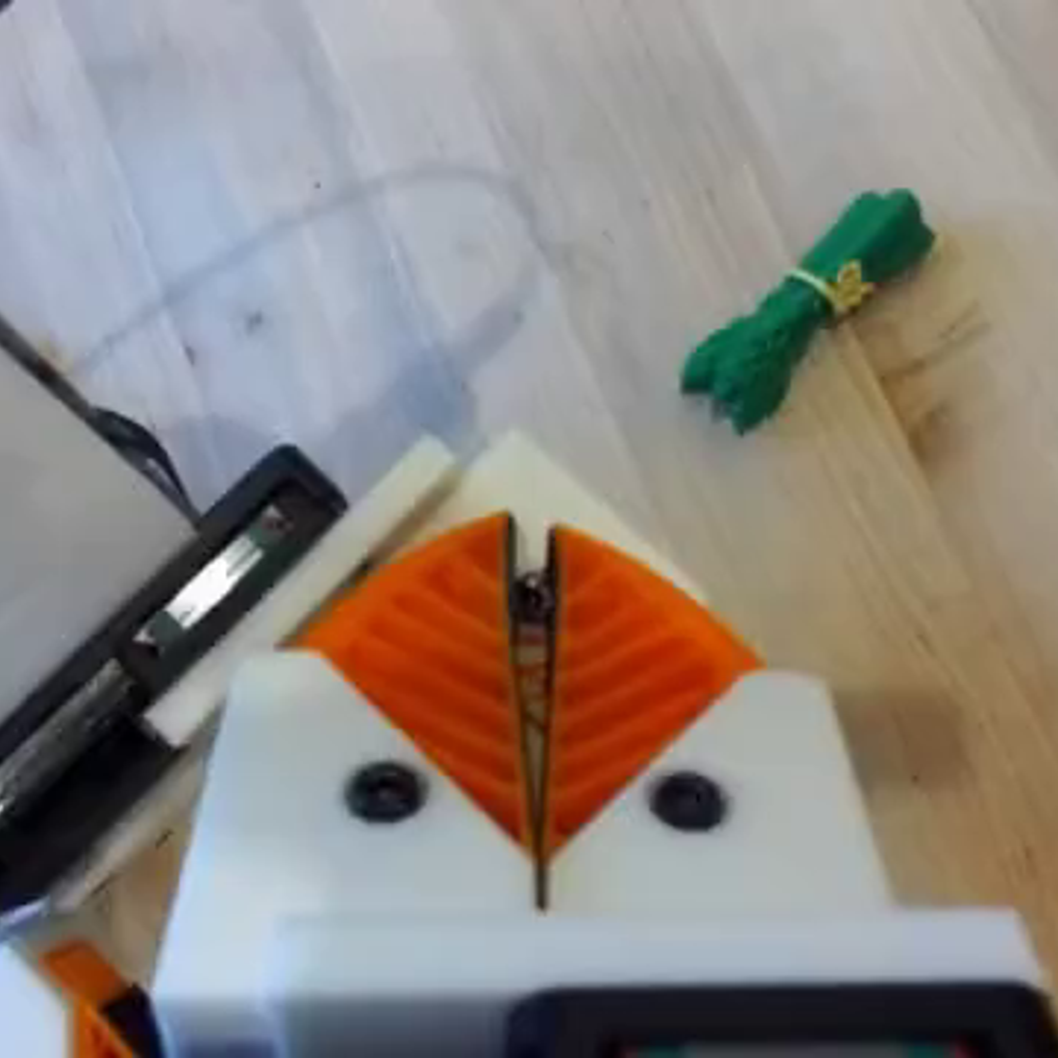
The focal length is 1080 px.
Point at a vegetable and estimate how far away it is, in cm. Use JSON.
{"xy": [803, 307], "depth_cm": 36.3}
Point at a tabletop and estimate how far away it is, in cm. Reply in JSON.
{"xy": [1038, 618], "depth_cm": 36.2}
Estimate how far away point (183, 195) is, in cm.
41.2
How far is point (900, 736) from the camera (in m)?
0.359
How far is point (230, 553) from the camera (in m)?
0.192
